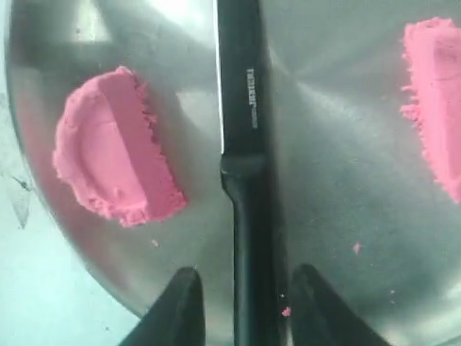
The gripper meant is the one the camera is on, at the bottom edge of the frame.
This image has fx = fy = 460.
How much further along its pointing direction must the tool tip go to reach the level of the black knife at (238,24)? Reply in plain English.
The gripper's remaining advance to be level with the black knife at (238,24) is 0.115 m.

